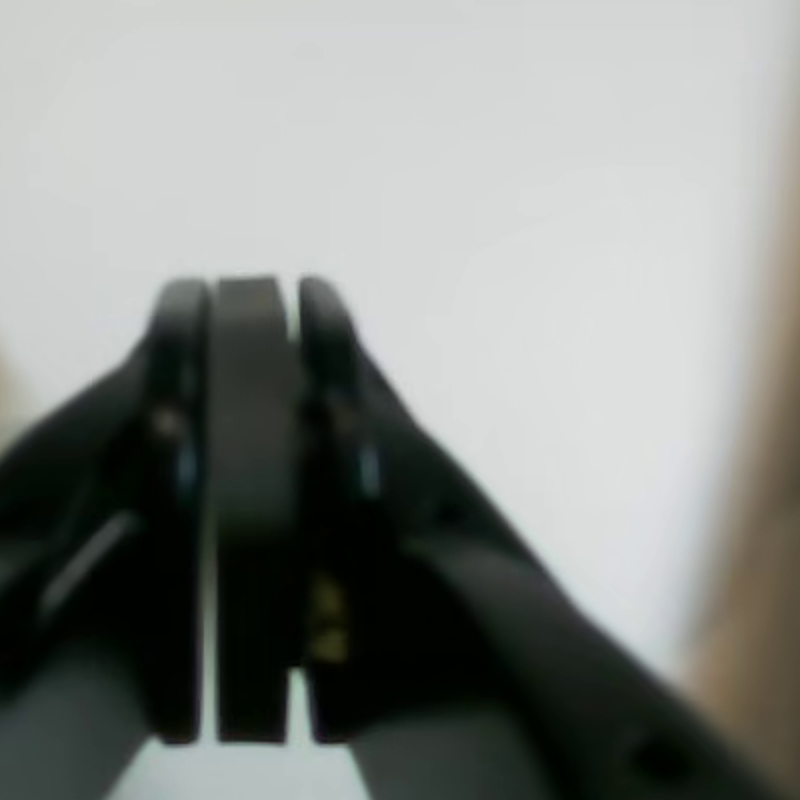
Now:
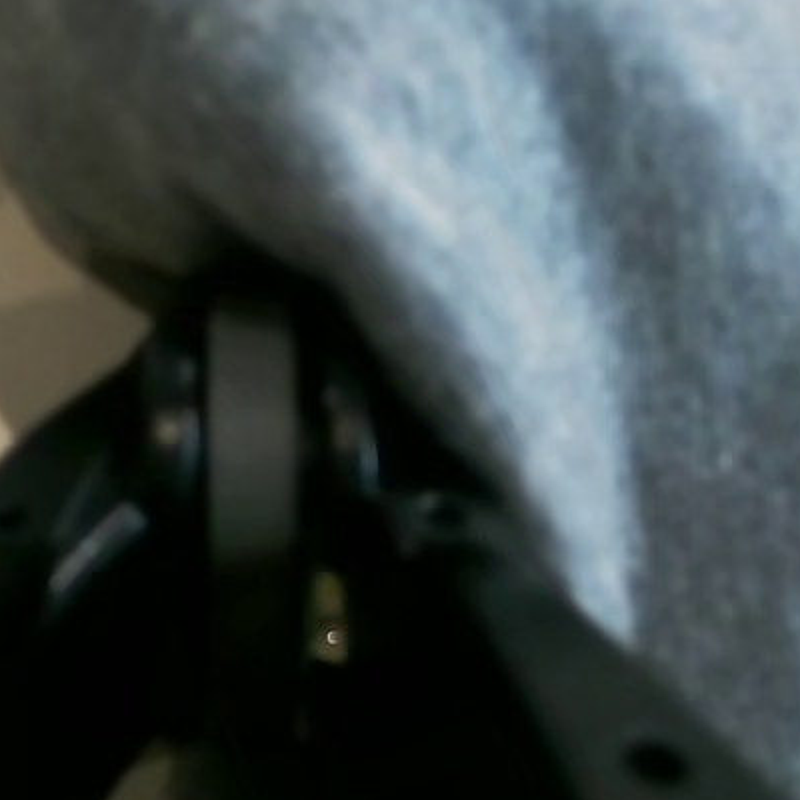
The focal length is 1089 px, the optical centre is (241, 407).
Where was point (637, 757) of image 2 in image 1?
on the gripper
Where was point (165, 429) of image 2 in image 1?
on the gripper
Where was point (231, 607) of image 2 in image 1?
moved
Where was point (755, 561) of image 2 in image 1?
out of view
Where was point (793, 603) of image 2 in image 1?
out of view
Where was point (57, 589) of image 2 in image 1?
on the gripper
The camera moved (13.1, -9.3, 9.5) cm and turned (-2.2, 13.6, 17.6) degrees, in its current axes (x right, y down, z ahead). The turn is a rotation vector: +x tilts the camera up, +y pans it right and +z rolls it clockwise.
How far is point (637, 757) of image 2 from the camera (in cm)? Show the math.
Same point in image 1: it moves with the camera, so can't triangulate
Depth by eye ≈ 6.4 cm
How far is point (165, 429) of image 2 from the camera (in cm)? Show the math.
Same point in image 1: it moves with the camera, so can't triangulate
Depth by eye ≈ 9.5 cm
